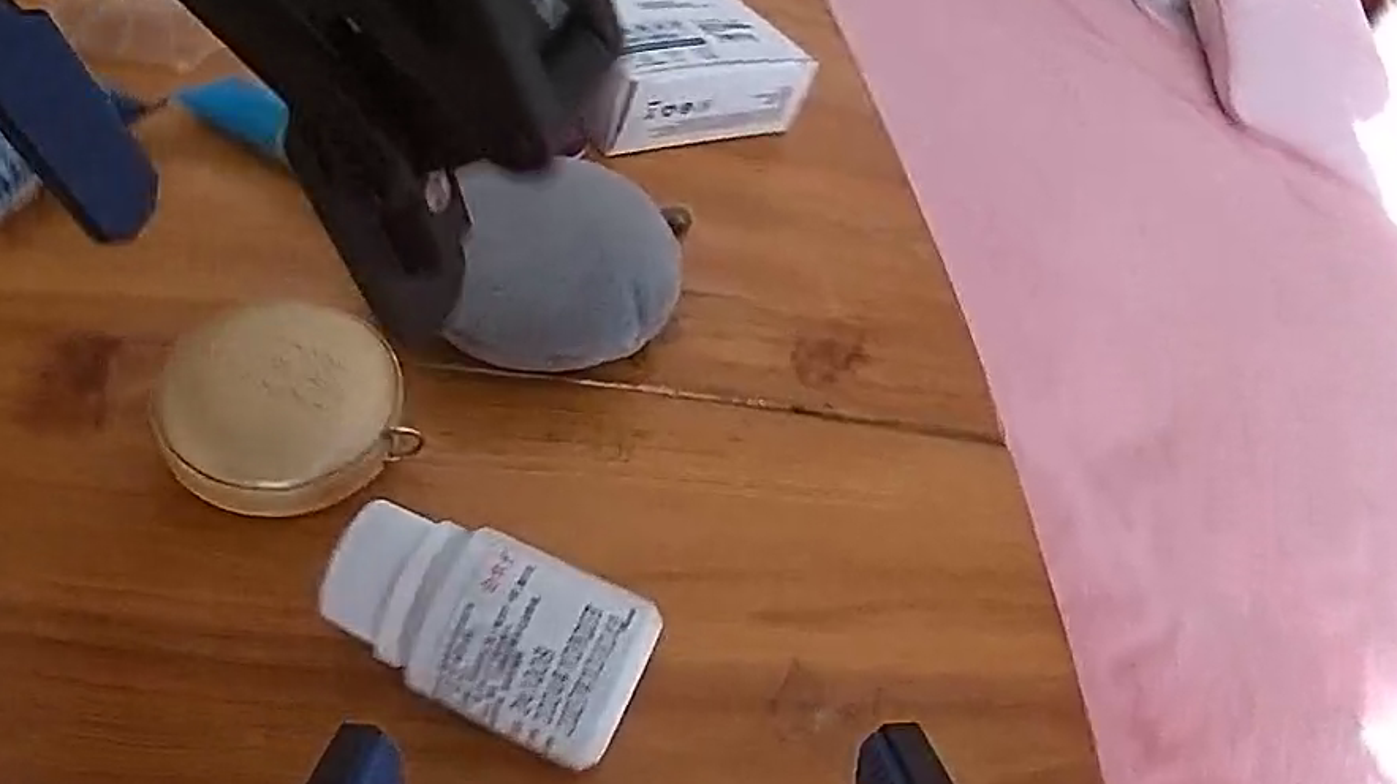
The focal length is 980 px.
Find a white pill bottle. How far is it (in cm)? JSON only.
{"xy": [507, 636], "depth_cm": 15.5}
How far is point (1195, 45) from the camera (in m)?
0.852
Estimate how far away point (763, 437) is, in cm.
22.9
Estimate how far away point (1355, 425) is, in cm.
51.0
